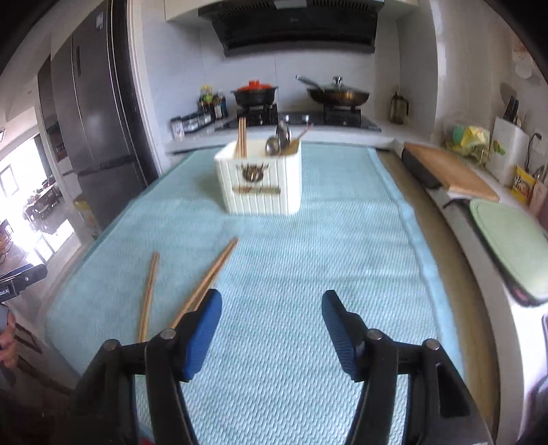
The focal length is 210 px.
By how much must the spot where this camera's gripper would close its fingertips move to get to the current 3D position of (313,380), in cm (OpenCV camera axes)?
(4.6, 12.4, 6.4)

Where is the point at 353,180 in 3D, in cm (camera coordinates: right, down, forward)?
(22.4, -15.4, 52.6)

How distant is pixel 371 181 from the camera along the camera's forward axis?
52.0 centimetres

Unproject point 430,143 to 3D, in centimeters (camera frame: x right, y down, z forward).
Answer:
(67.3, -39.6, 63.7)

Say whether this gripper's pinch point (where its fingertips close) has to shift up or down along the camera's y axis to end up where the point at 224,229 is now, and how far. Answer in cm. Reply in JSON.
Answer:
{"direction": "up", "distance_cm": 5.2}

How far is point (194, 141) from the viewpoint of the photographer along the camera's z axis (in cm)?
83.5

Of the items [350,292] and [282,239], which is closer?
[350,292]

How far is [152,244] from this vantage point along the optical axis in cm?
39.8

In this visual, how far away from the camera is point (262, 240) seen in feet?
1.229

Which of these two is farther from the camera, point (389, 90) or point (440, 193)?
point (389, 90)

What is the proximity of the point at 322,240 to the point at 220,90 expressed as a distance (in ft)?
4.340

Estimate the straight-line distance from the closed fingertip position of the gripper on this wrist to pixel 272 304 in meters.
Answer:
0.160

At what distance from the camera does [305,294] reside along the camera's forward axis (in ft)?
0.935

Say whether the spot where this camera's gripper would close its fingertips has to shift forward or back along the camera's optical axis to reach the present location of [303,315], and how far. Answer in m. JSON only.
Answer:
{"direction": "forward", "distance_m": 0.132}

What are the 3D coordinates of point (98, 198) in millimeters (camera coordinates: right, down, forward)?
(-1286, -287, 1155)

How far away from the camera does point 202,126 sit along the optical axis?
3.298ft

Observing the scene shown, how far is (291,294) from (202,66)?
1503mm

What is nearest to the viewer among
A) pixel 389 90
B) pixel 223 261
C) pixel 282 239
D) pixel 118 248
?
pixel 223 261

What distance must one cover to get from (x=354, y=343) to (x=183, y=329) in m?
0.070

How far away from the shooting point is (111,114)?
2.324 ft

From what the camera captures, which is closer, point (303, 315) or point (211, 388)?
point (211, 388)

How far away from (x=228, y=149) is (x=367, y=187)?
1.162 feet

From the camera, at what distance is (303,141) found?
75.3 cm

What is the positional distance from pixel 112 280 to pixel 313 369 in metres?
0.390

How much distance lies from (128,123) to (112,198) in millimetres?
607

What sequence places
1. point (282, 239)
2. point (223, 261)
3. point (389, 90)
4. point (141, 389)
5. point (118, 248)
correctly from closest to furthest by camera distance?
point (141, 389)
point (223, 261)
point (282, 239)
point (118, 248)
point (389, 90)

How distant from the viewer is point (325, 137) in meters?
0.721
